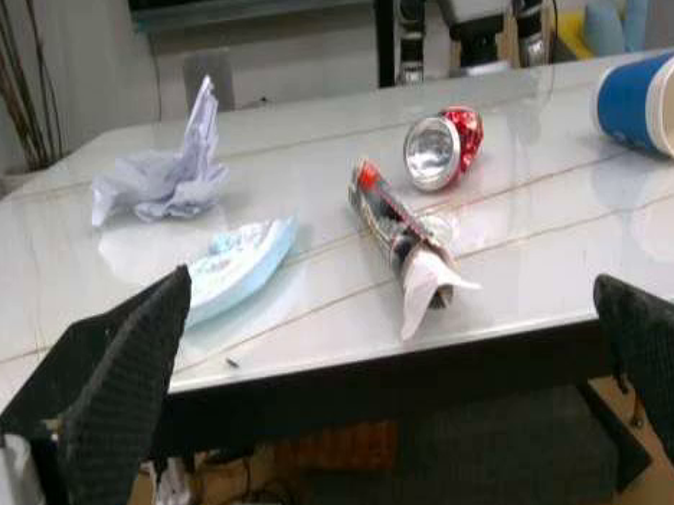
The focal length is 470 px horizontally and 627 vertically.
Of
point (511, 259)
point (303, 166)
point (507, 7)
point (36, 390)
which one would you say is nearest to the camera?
point (36, 390)

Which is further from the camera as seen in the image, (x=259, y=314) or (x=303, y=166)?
(x=303, y=166)

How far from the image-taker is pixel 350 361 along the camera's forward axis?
0.867 feet

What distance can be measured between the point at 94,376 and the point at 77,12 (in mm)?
2746

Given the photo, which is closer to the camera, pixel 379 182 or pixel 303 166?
pixel 379 182

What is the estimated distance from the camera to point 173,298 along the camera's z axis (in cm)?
10.6

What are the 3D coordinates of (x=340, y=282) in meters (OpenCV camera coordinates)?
(0.003, 0.016, 0.333)

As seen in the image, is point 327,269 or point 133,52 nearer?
point 327,269

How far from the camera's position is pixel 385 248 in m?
0.331

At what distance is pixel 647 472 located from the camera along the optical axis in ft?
3.833

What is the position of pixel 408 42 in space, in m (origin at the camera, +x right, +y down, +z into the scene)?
(0.171, -0.377, 1.124)

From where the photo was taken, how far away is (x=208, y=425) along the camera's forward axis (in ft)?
0.887

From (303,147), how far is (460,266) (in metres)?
0.365

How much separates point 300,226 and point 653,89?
0.349 m

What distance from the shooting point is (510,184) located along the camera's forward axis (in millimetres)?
451

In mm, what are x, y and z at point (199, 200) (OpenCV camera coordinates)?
(-138, -39, 471)

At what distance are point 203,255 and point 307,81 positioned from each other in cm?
226.2

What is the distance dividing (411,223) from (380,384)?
84 mm

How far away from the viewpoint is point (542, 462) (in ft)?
3.561

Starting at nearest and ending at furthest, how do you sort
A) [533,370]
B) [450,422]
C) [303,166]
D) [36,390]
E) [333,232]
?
[36,390]
[533,370]
[333,232]
[303,166]
[450,422]

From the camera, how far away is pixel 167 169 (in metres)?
0.479

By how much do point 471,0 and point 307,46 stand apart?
1582 millimetres

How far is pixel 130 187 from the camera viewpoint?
484 mm
